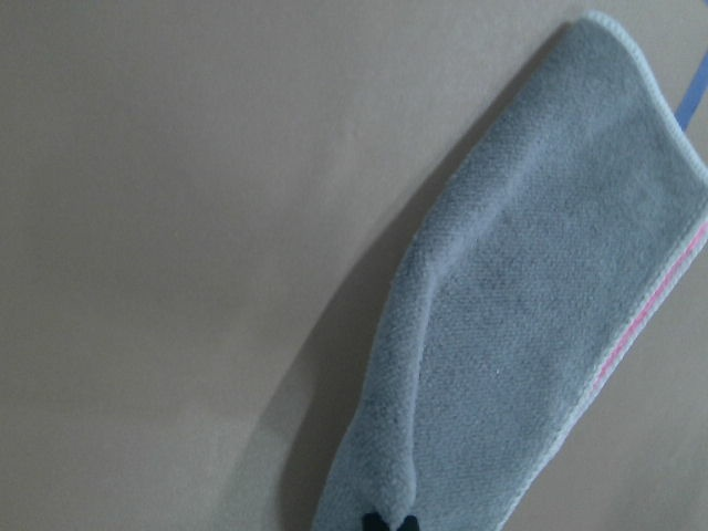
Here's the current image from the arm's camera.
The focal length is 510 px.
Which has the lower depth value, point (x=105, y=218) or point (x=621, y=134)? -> point (x=105, y=218)
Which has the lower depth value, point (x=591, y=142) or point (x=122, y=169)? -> point (x=122, y=169)
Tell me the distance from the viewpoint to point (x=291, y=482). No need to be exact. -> roughly 19 cm
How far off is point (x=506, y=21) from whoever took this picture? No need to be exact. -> roughly 21 cm
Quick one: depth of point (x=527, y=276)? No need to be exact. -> roughly 21 cm
